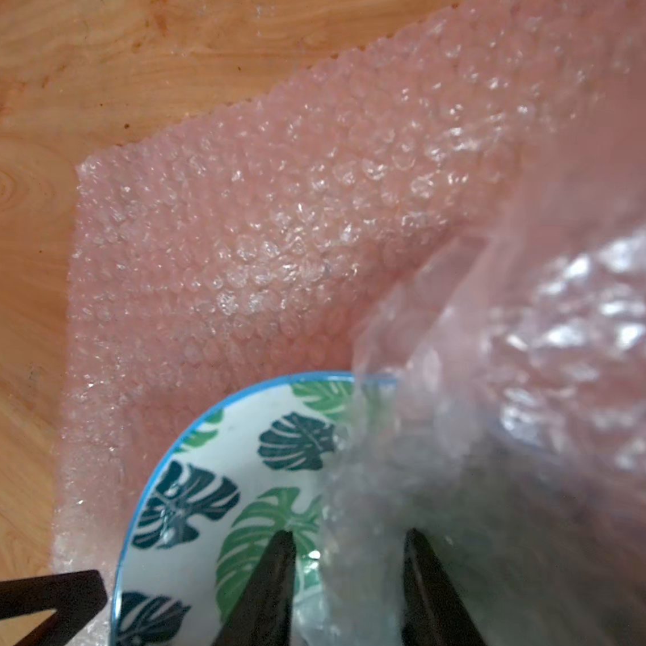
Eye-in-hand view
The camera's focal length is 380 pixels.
From the lens, the bubble wrap at (252, 223) is about 0.15m away.
Centering the claw on the bubble wrap at (252, 223) means moving it 0.04m to the left and 0.06m up.
